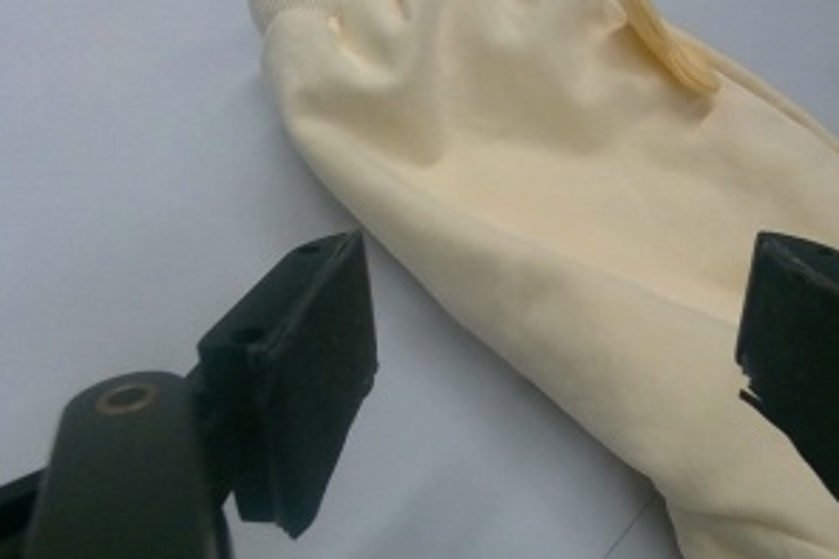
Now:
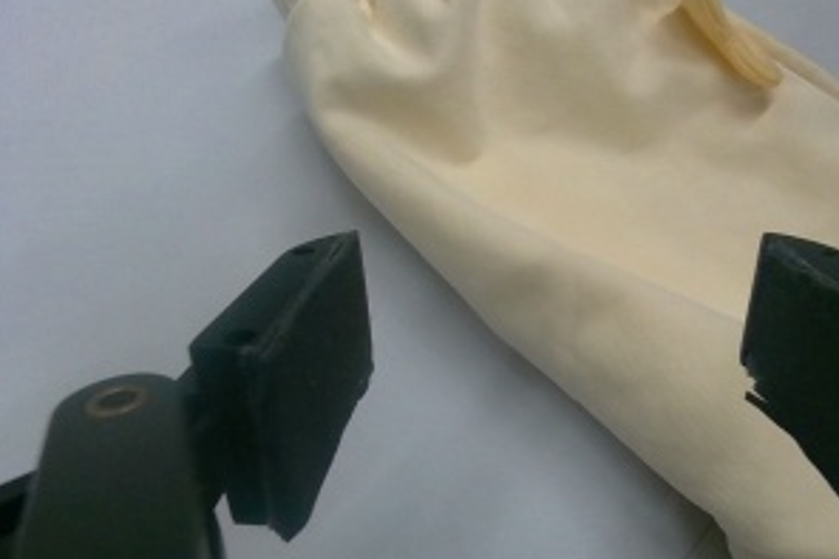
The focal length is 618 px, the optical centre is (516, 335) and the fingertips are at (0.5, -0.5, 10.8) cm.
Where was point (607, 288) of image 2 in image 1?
[567, 280]
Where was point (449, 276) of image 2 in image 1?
[416, 272]
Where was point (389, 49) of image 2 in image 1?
[356, 62]
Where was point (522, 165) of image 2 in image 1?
[482, 167]
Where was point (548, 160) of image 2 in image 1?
[506, 163]
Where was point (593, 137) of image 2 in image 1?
[548, 142]
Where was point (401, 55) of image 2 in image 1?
[366, 67]
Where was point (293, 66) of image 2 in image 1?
[269, 80]
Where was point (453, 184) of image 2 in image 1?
[418, 185]
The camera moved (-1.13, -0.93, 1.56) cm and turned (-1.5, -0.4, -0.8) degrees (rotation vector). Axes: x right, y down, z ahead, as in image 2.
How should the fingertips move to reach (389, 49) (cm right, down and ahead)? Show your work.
Match in image 1: (356, 62)
Lens distortion: small
Corrected for the turn = (356, 62) rotated by (1.5, 0.4, 0.8) degrees = (363, 41)
Shift in x = 363 - 389 = -26 px
Pixels from centre = 363 - 516 = -153 px
Depth = (focal length * move right - pixels from centre * move ahead) / shift = (618 * (-1.13) - (-153) * 1.56) / (-26) = (-698.34 - (-238.68)) / (-26) = -459.66 / (-26) = 17.7 cm
Right of the camera = (x - centre x) * depth / focal length = (389 - 516) * 17.7 / 618 = -3.6 cm
Down from the camera = (y - centre y) * depth / focal length = (49 - 335) * 17.7 / 618 = -8.2 cm
From the fingertips = (right, down, depth) - fingertips = (-3.6, -8.2, 17.7) - (0.5, -0.5, 10.8) = (-4.1, -7.7, 6.9) cm
Is that point where the fingertips would close? no
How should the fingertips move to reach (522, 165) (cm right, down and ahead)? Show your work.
Match in image 1: (482, 167)
Lens distortion: small
Corrected for the turn = (482, 167) rotated by (1.5, 0.4, 0.8) degrees = (489, 149)
Shift in x = 489 - 522 = -33 px
Pixels from centre = 489 - 516 = -27 px
Depth = (focal length * move right - pixels from centre * move ahead) / shift = (618 * (-1.13) - (-27) * 1.56) / (-33) = (-698.34 - (-42.12)) / (-33) = -656.22 / (-33) = 19.9 cm
Right of the camera = (x - centre x) * depth / focal length = (522 - 516) * 19.9 / 618 = 0.2 cm
Down from the camera = (y - centre y) * depth / focal length = (165 - 335) * 19.9 / 618 = -5.5 cm
From the fingertips = (right, down, depth) - fingertips = (0.2, -5.5, 19.9) - (0.5, -0.5, 10.8) = (-0.3, -5.0, 9.1) cm
Is that point where the fingertips would close? no
